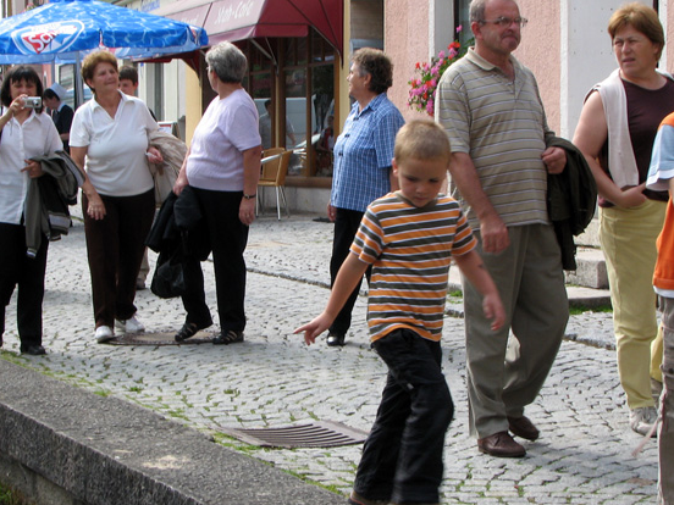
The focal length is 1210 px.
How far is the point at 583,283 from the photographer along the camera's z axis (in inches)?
363

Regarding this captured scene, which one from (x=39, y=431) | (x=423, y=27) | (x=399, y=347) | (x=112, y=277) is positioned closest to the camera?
(x=399, y=347)

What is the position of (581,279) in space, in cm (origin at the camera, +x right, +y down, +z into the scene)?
(188, 21, 924)

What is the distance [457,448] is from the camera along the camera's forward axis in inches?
193

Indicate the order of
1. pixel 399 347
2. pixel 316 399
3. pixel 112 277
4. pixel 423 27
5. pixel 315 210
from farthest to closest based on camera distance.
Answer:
pixel 315 210 → pixel 423 27 → pixel 112 277 → pixel 316 399 → pixel 399 347

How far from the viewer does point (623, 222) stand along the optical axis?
506 cm

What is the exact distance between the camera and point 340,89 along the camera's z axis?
16.2m

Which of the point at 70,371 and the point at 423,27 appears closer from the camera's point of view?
the point at 70,371

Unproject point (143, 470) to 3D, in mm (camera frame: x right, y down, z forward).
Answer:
(-573, 645, 3591)

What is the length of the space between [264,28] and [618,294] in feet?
36.7

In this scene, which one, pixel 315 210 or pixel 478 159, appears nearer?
pixel 478 159

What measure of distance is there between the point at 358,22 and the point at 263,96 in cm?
377

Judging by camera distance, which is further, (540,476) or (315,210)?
(315,210)

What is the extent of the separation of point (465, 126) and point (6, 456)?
217cm

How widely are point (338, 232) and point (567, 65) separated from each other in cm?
434

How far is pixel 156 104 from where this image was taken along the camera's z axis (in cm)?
2469

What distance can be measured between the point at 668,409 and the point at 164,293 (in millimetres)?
4434

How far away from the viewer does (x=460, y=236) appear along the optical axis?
3706mm

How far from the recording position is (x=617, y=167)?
16.4ft

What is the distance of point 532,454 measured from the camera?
4.78 metres

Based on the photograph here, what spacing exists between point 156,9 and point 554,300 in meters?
19.4

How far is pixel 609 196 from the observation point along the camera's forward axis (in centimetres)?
495

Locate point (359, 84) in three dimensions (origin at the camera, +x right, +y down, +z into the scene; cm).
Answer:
(14, -100, 718)
